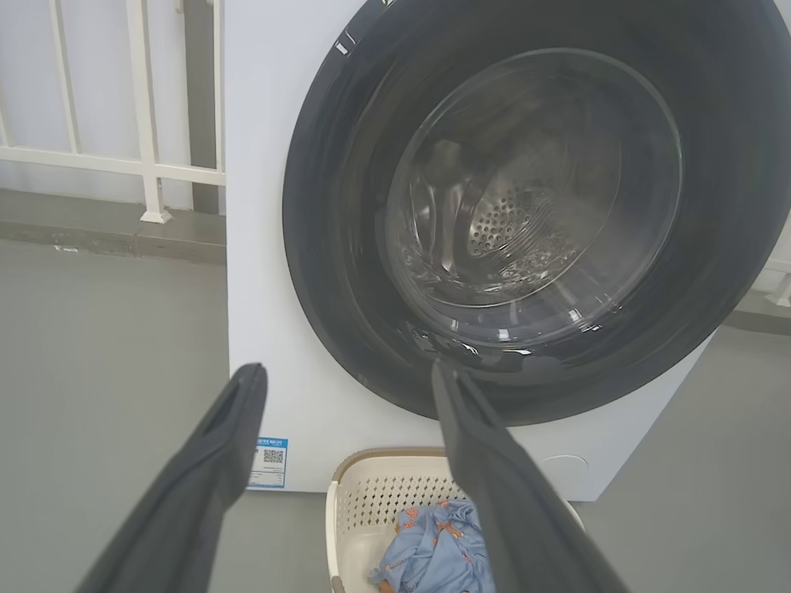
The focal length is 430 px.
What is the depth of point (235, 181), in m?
0.36
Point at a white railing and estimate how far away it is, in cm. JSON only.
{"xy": [29, 154], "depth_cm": 91.6}
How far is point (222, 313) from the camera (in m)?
0.90
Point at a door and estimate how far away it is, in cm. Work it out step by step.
Pixel: (345, 255)
Edge pixels: (282, 213), (787, 213)
Size in the image = 787 - 282 = 505 px
True size ≈ 45.1 cm
Depth = focal length · true size / size in the image = 430 · 45.1 / 505 = 38.4 cm
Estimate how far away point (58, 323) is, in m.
0.80
